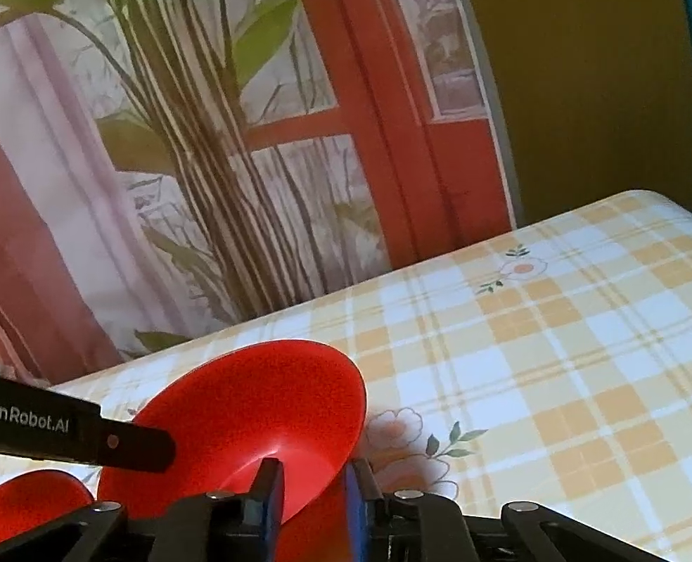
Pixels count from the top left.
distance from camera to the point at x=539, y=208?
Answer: 16.4 inches
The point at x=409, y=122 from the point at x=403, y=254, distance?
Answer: 4.2 inches
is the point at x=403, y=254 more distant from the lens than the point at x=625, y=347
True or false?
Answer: true
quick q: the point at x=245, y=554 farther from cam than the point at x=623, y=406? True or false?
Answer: false
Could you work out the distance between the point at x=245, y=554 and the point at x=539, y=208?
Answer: 15.5 inches
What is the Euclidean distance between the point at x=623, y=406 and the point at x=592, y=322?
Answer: 2.6 inches
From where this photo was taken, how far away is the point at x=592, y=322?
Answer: 10.1 inches
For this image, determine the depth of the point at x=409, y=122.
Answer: 15.3 inches
